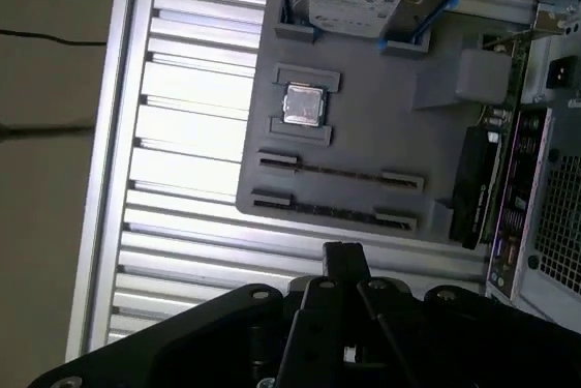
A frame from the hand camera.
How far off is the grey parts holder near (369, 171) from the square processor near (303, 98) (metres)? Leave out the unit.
0.087

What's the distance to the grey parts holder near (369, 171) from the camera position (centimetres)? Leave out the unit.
36.4

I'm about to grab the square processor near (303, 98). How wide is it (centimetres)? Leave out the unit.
3.4

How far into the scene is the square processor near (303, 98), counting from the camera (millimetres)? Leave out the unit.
350

